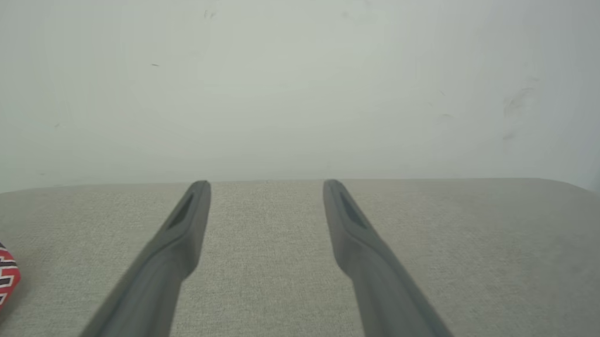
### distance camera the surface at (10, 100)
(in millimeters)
Approximately 497 millimeters.

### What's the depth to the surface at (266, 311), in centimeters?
Looks like 24.5 centimeters.

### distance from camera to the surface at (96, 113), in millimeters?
Depth: 542 millimeters.

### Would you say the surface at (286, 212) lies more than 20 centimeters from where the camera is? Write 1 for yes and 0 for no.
1

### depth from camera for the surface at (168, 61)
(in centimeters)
Close to 53.1 centimeters.

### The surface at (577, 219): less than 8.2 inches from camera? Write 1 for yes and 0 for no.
0

